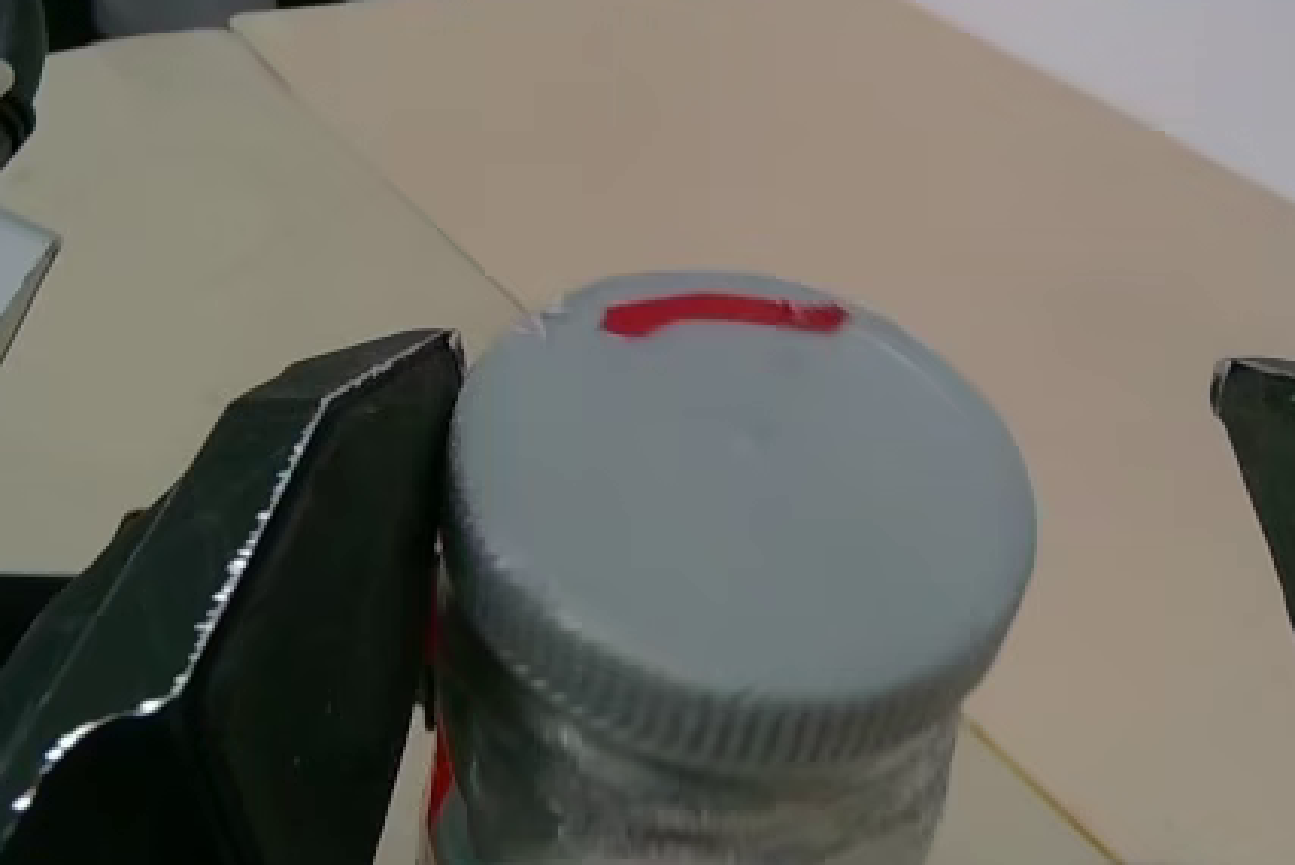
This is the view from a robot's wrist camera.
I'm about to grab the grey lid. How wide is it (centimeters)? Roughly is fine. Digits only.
4
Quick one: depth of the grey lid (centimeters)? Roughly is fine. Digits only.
8
